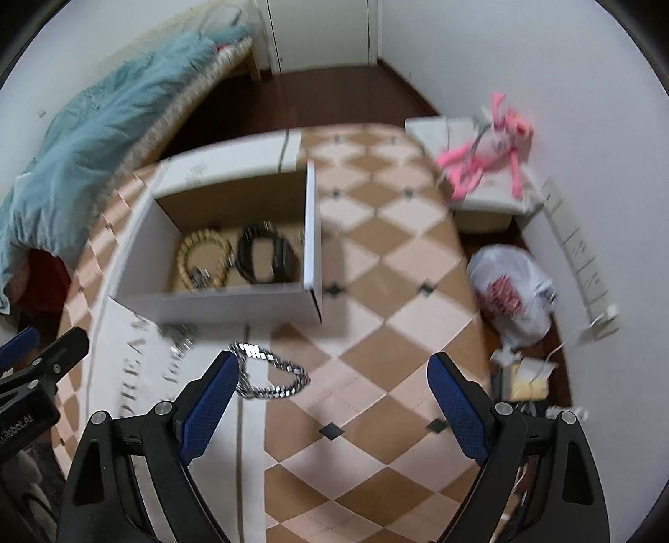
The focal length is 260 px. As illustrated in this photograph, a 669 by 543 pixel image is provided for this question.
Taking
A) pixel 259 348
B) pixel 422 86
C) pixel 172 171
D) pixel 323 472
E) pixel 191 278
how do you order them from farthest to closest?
pixel 422 86 → pixel 172 171 → pixel 191 278 → pixel 259 348 → pixel 323 472

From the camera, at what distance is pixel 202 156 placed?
1.161ft

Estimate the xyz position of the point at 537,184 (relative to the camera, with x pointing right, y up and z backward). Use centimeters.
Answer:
(60.1, 29.0, -53.3)

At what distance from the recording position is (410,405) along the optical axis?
18.0 centimetres

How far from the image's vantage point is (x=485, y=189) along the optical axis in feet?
2.008

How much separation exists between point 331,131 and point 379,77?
71.66 inches

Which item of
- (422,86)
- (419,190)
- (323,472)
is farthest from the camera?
(422,86)

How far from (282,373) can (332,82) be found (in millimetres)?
1999

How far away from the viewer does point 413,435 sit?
0.169 metres

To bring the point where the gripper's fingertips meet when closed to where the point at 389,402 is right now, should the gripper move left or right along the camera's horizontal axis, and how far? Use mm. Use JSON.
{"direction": "right", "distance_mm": 44}

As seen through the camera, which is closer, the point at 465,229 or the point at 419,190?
the point at 419,190

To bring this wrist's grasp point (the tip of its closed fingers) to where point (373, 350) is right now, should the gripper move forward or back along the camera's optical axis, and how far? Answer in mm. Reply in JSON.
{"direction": "forward", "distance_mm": 74}

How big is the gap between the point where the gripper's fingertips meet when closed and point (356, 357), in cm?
7.8

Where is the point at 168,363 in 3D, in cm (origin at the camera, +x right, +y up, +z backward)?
(-15.9, -7.7, -20.6)

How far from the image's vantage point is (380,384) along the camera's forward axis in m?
0.190

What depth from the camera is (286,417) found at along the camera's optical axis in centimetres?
18.3

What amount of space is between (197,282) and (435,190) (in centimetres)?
28.6

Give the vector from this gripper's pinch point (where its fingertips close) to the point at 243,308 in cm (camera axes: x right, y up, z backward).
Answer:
(-6.6, 1.9, -5.2)

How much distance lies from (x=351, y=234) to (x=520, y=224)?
0.743 m

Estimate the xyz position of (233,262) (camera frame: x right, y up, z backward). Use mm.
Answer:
(-99, 21, -247)

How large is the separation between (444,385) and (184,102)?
3.394ft

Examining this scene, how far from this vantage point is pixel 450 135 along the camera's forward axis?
71.8 cm

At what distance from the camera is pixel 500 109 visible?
52.9 cm

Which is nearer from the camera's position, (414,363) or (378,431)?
(378,431)

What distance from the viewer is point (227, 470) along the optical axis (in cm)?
16.1

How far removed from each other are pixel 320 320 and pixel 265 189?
132mm

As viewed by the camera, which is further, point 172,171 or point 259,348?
point 172,171
